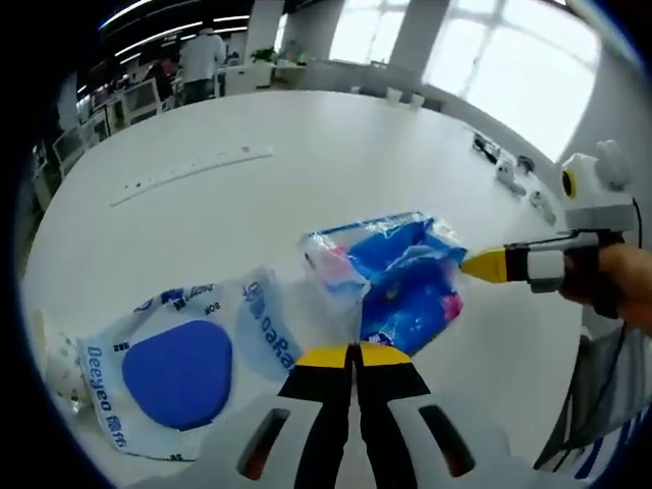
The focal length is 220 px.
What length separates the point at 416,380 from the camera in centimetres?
7.1

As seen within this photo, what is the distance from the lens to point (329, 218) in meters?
0.238

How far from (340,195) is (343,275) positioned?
166 millimetres

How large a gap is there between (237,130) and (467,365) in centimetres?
52.5

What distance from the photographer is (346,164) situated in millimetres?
326

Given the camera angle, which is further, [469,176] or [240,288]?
[469,176]

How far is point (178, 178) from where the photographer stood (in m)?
0.233

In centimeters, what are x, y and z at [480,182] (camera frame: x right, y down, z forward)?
(32.6, -16.9, 43.7)

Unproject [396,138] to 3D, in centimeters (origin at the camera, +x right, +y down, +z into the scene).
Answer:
(12.5, -28.5, 47.8)

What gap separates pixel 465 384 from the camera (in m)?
0.145

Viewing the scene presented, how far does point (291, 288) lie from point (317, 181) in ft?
0.532

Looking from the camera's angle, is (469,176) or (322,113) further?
(322,113)

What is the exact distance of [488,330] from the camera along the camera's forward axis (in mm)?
185

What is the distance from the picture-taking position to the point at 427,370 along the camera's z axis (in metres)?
0.151

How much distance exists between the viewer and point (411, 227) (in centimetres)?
18.5

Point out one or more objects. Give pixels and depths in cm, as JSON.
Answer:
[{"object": "white table", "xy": [306, 132], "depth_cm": 38.4}, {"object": "long white strip", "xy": [195, 168], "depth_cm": 25.2}]

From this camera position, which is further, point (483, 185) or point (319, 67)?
point (319, 67)

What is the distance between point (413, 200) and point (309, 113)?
39.5 centimetres
